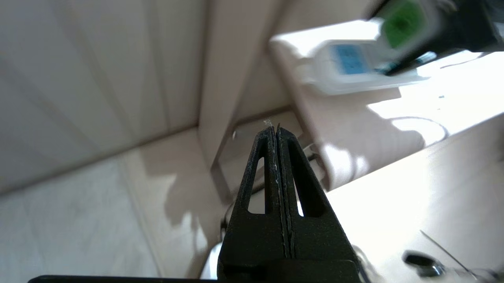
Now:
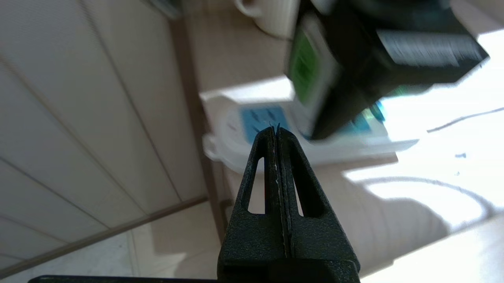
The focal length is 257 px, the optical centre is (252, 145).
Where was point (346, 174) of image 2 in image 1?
[370, 106]
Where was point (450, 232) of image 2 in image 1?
[427, 147]
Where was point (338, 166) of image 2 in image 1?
[365, 100]
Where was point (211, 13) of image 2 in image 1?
out of view
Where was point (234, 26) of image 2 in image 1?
out of view
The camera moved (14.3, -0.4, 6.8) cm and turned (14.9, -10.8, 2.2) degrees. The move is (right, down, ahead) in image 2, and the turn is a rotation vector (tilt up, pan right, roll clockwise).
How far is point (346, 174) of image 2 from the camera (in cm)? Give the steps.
In image 1: (370, 106)
Lens distortion: small
Without the rotation = (370, 106) rotated by (-14.9, 10.8, -2.2) degrees = (433, 167)
Parallax in x = 433 − 346 = 87 px
Pixels from centre = 433 − 252 = 181 px
Depth = (focal length × move right − pixels from centre × move ahead) / parallax = (257 × 14.3 − 181 × 6.8) / 87 = (3675.1 − 1230.8) / 87 = 2444.3 / 87 = 28.1 cm
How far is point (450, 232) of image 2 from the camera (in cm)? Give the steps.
In image 1: (427, 147)
Lens distortion: small
Without the rotation = (427, 147) rotated by (-14.9, 10.8, -2.2) degrees = (520, 213)
Parallax in x = 520 − 450 = 70 px
Pixels from centre = 520 − 252 = 268 px
Depth = (focal length × move right − pixels from centre × move ahead) / parallax = (257 × 14.3 − 268 × 6.8) / 70 = (3675.1 − 1822.4) / 70 = 1852.7 / 70 = 26.5 cm
